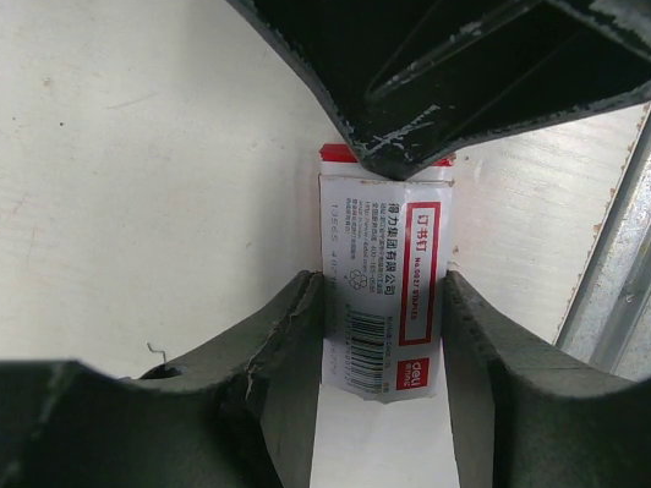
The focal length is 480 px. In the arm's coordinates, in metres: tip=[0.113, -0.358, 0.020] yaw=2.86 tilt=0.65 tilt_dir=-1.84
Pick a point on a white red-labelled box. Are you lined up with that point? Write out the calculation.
White red-labelled box: pixel (384, 229)
Where the gripper would land if lowered straight down: (383, 280)
Error right in the image: about 0.000 m
Error up in the image: about 0.020 m
Image right, in the arm's axes = (cos(yaw), sin(yaw)) = (cos(2.86), sin(2.86)) = (-0.961, 0.278)
Image up, in the arm's axes = (-sin(yaw), cos(yaw)) = (-0.278, -0.961)
Move = error right * image right + error up * image up = 0.000 * (-0.961, 0.278) + 0.020 * (-0.278, -0.961) = (-0.006, -0.019) m
Goal = tip + move = (0.113, -0.358) + (-0.006, -0.019) = (0.107, -0.377) m
Distance to move = sqrt((-0.006)^2 + (-0.019)^2) = 0.01992 m
Lined up (within 0.02 m)? 0.01992 < 0.02, so yes
